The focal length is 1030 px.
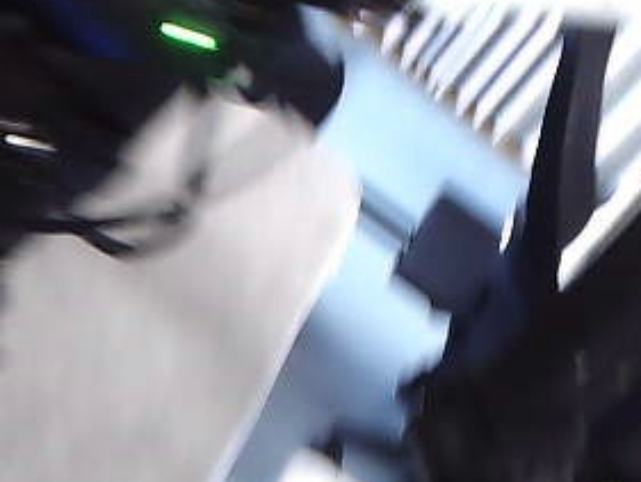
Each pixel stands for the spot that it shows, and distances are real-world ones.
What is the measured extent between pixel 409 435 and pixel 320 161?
0.411 metres

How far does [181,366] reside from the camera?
65.1cm

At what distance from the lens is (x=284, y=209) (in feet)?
2.817

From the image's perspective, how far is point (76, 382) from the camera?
1.938 ft

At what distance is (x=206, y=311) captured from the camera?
706 mm

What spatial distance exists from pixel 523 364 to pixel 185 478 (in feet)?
0.657

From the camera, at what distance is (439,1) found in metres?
0.351

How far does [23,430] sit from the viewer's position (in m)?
0.546

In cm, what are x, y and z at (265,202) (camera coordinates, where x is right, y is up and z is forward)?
(-4.5, 3.2, 84.7)

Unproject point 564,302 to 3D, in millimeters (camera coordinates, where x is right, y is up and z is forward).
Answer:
(131, -33, 560)

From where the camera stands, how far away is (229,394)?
26.03 inches

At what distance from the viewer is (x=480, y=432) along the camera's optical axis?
1.844ft

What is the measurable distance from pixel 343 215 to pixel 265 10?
0.577 meters

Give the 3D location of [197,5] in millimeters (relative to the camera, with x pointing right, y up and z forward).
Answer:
(-38, 73, 318)

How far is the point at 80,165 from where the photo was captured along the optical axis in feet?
1.080
